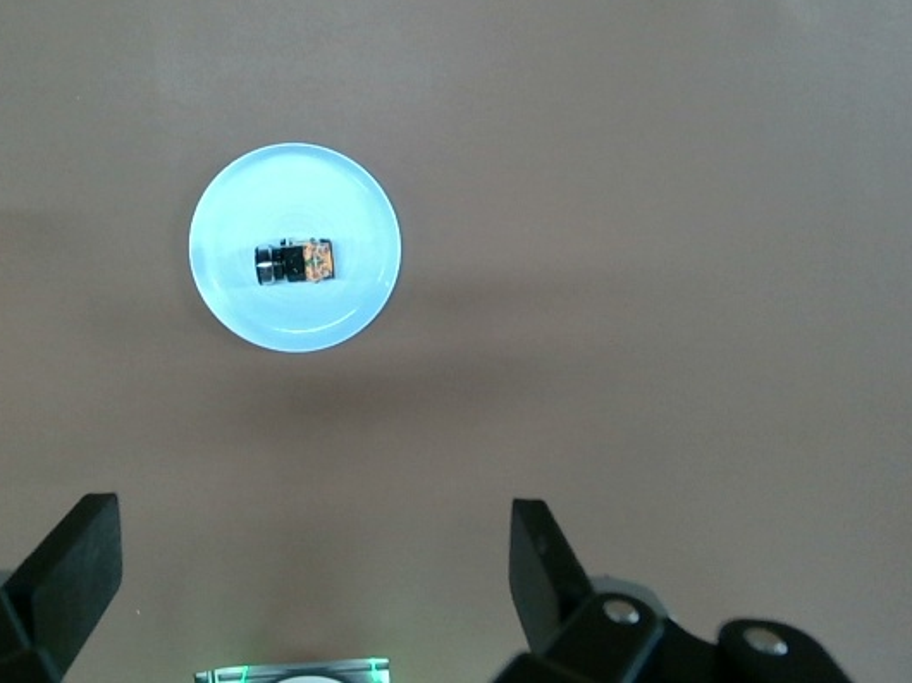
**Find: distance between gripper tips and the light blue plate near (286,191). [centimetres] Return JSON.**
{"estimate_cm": 44.6}

